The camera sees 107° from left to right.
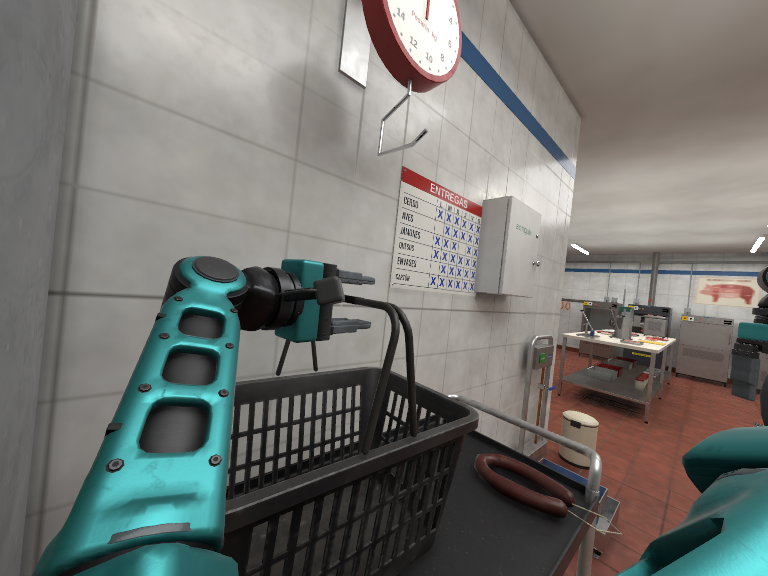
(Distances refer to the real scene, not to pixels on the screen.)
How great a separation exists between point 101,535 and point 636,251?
9.416m

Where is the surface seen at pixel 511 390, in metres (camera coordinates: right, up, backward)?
(0.811, -0.652, -1.812)

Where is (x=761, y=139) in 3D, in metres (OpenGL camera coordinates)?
(3.087, 1.214, -2.330)

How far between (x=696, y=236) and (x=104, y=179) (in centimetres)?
785.2

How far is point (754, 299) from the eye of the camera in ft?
19.282

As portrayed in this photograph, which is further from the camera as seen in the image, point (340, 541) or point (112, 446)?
point (340, 541)

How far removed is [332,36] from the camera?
2.732 feet

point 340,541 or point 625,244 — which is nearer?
point 340,541

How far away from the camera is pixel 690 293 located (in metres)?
6.558

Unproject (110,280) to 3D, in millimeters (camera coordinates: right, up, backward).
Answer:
(-539, 15, -561)

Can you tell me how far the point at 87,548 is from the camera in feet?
0.331

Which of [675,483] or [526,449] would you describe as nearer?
[526,449]

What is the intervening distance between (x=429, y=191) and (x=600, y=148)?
2.604 metres

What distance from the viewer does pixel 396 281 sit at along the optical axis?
3.509 feet

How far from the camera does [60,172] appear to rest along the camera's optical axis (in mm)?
509

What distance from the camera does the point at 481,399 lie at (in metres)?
1.567

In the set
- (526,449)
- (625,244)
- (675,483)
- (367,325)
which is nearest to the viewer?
(367,325)

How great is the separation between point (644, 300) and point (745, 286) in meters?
1.607

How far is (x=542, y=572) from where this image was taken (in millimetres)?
453

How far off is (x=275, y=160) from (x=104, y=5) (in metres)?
0.373

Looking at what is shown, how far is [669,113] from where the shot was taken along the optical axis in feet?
7.034

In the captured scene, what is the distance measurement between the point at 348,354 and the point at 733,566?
0.918m

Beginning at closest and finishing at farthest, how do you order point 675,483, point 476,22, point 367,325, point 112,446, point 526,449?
point 112,446 < point 367,325 < point 476,22 < point 526,449 < point 675,483
